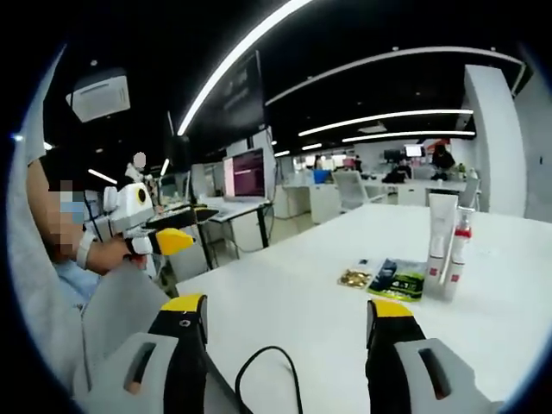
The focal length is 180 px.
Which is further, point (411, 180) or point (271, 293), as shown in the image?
point (411, 180)

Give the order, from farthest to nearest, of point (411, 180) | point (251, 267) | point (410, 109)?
point (410, 109)
point (411, 180)
point (251, 267)

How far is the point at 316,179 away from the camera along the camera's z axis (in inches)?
122.44

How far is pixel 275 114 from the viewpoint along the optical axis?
13.337 ft

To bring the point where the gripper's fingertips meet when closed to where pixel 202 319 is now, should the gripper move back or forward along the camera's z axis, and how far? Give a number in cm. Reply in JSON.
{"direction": "back", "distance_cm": 4.7}

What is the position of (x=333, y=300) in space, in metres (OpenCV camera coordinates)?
(0.087, 0.162, 0.316)

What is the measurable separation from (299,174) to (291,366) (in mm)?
3456

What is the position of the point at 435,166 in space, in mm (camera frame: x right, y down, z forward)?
(2975, -1011, 2700)

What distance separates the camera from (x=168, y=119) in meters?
1.03

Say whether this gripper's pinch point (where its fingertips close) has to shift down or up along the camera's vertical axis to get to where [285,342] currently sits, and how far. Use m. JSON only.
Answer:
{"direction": "down", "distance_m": 0.138}

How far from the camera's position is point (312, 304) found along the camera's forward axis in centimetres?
31.4

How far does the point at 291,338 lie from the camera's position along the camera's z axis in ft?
0.78

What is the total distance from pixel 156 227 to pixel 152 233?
0.08 m

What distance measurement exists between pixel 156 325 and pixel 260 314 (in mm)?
272

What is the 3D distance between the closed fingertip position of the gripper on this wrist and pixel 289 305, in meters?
0.22

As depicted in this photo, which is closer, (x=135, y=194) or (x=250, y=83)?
(x=135, y=194)

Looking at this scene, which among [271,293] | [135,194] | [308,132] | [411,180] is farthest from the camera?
[308,132]

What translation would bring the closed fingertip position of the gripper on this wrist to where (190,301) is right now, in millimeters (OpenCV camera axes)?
(-71, -3, -37)

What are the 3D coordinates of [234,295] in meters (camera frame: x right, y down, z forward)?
(-0.119, 0.176, 0.365)

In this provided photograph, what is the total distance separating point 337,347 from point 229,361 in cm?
15.8

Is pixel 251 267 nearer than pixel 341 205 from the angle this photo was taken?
Yes

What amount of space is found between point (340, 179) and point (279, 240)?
4.302 feet

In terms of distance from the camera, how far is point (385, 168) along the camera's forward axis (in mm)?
5047

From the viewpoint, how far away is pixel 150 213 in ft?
0.77

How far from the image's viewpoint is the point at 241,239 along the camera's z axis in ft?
6.74

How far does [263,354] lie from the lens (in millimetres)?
208

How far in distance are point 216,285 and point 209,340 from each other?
7.36 inches
